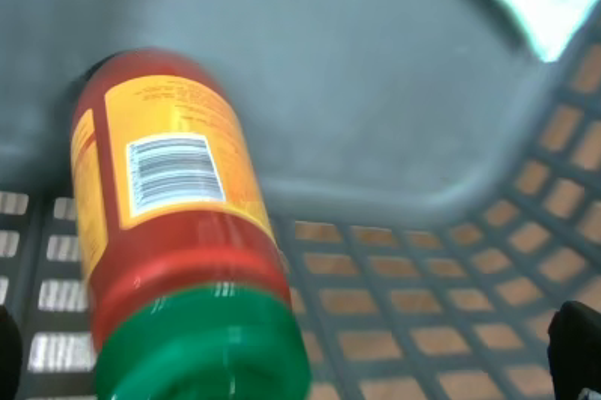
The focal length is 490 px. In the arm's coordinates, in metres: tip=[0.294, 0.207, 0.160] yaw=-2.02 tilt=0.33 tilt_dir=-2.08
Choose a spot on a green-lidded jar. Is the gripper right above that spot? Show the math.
Green-lidded jar: at (202, 369)
Going straight down, the gripper lands at: (187, 92)
Gap right in the image ≈ -0.018 m, ignoring height (the point only appears right of the landing spot because of the viewpoint)
Gap up in the image ≈ -0.005 m
Image right, in the arm's axes = (cos(yaw), sin(yaw)) = (cos(-2.02), sin(-2.02)) = (-0.434, -0.901)
Image up, in the arm's axes = (-sin(yaw), cos(yaw)) = (0.901, -0.434)
Move = gap right · image right + gap up · image up = -0.018 · (-0.434, -0.901) + (-0.005) · (0.901, -0.434) = (0.003, 0.018) m
New position = tip + move = (0.294, 0.207) + (0.003, 0.018) = (0.297, 0.225) m
Length of the move = √(0.003² + 0.018²) = 0.018 m
Lined up (within 0.02 m)? 0.018 < 0.02, so yes
